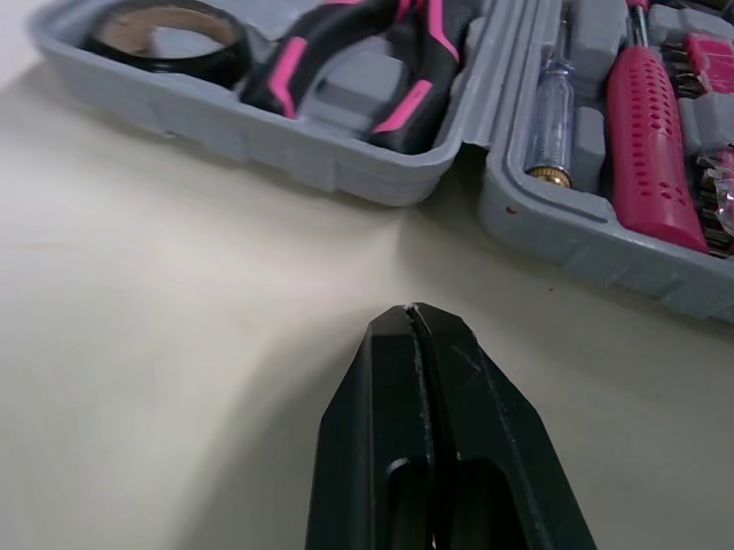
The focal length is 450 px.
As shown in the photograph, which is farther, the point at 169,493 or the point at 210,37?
the point at 210,37

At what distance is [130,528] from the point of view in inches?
3.13

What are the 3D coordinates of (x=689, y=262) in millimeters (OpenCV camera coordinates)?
(71, -3, 99)

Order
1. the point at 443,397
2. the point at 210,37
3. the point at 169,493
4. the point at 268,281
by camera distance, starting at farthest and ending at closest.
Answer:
the point at 210,37 > the point at 268,281 > the point at 169,493 > the point at 443,397

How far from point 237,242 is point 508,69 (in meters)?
0.094

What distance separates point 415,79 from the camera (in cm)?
12.9

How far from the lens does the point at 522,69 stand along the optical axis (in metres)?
0.134

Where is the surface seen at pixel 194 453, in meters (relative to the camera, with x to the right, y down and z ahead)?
(-0.034, 0.035, 0.087)

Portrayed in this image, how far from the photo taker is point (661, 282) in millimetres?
106

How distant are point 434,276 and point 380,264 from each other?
0.014m

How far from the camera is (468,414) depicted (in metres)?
0.060

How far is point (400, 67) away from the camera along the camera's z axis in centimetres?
14.0

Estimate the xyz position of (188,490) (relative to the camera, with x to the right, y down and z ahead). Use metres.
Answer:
(-0.034, 0.040, 0.084)

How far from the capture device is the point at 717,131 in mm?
136

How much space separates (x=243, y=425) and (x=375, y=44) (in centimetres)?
12.5

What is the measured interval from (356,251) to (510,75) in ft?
0.230

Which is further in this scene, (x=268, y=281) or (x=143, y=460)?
(x=268, y=281)

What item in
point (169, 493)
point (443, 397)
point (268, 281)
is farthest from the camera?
point (268, 281)

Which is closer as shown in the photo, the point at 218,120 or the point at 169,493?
the point at 169,493

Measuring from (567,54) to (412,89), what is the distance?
0.248 ft

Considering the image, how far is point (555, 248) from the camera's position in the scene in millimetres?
108

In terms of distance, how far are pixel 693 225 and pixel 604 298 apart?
0.027 meters

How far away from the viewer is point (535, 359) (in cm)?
10.8
